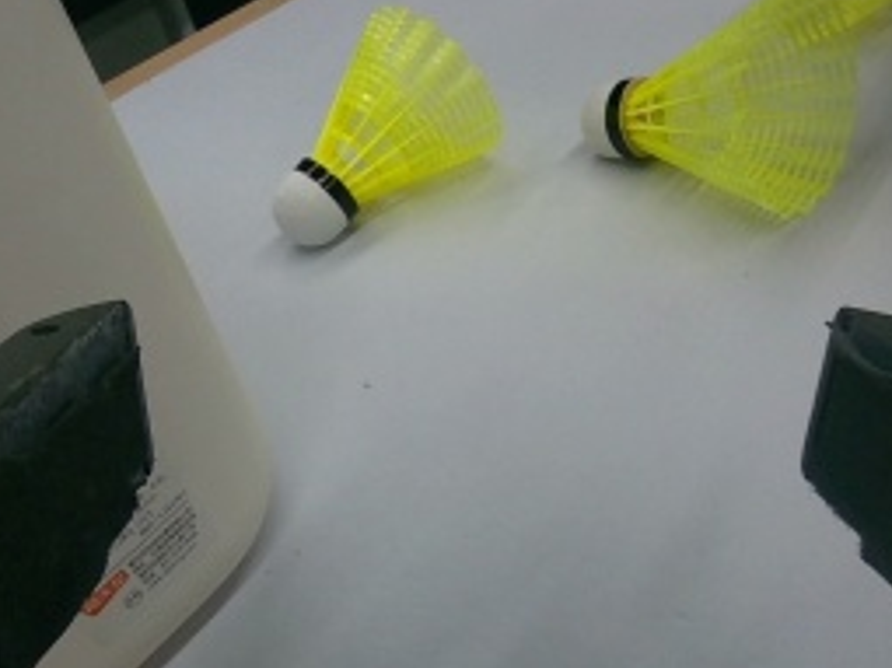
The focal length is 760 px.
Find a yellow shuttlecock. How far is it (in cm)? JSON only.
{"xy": [743, 113], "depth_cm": 22.8}
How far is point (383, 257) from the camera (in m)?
0.26
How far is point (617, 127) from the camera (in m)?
0.25
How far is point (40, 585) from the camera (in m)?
0.07
